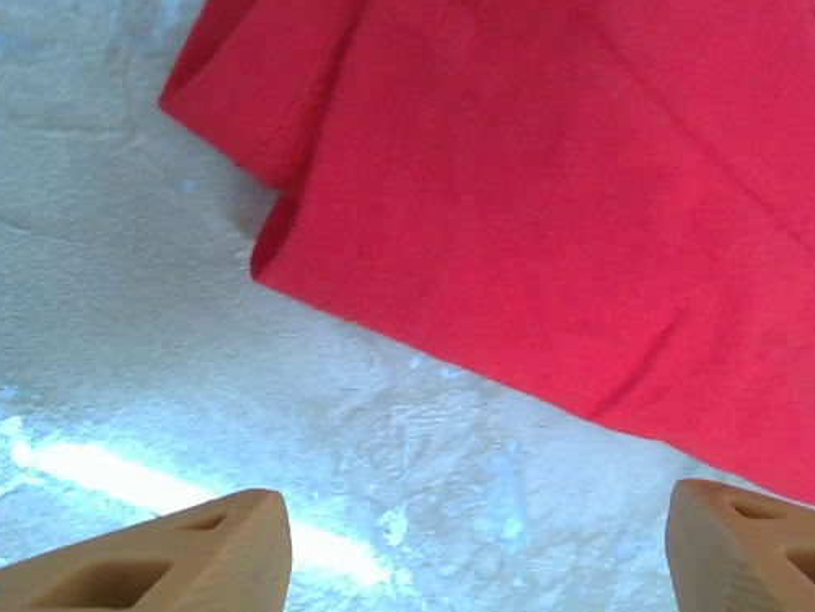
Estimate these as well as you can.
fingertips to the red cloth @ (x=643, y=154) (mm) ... 91
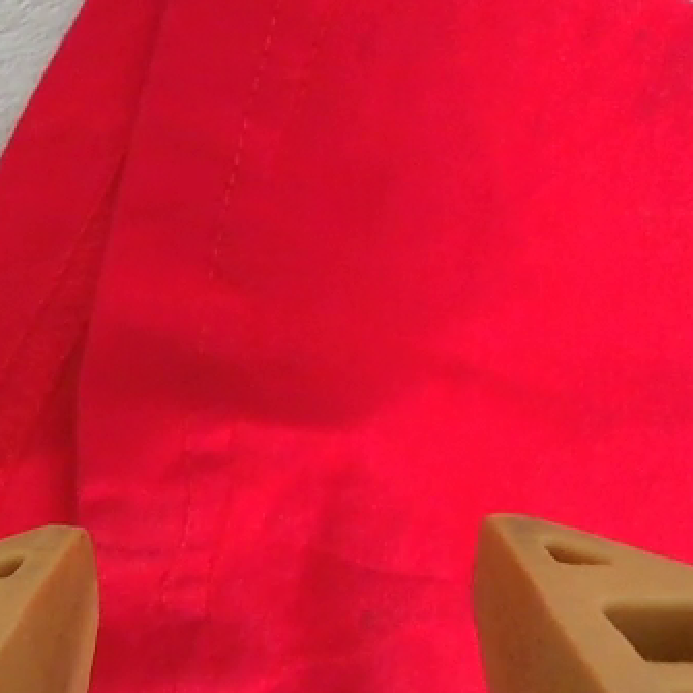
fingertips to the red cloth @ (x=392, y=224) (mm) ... 49
